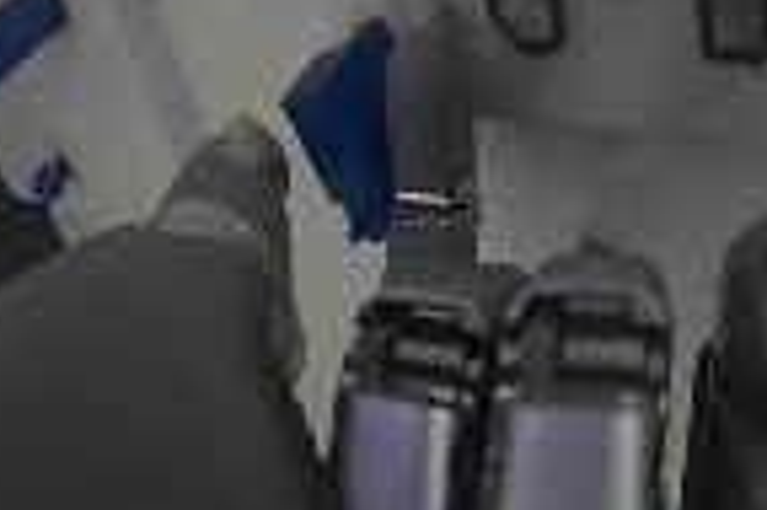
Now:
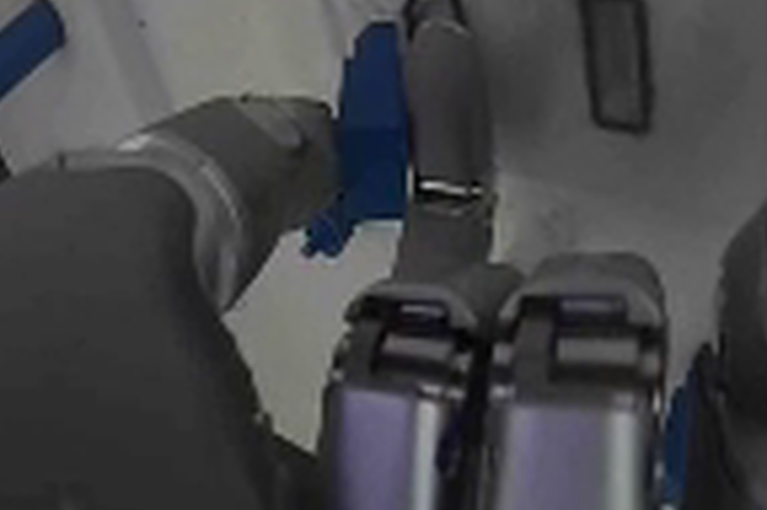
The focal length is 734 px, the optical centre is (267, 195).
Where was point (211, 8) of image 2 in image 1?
out of view
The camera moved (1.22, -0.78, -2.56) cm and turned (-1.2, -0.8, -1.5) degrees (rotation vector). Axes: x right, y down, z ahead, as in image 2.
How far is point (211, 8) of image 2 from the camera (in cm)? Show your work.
Match in image 1: out of view, so can't triangulate
Depth ≈ 21.4 cm
